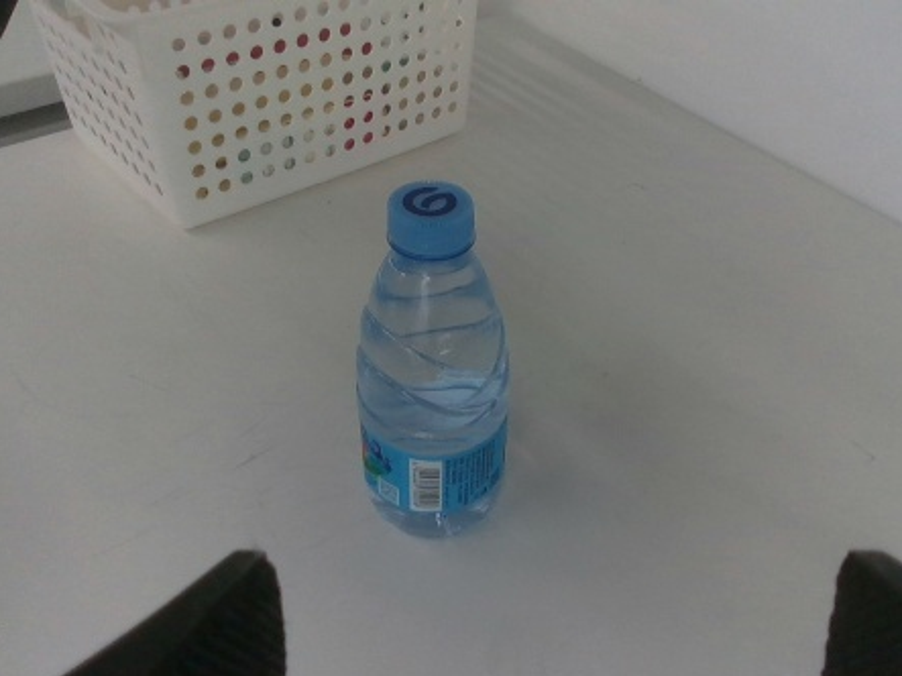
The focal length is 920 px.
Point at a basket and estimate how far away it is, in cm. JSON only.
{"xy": [259, 92], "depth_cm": 55.1}
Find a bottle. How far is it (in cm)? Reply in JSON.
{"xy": [436, 367], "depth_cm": 34.9}
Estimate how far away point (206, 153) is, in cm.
54.9
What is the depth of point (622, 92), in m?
0.751
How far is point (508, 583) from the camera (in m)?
0.406
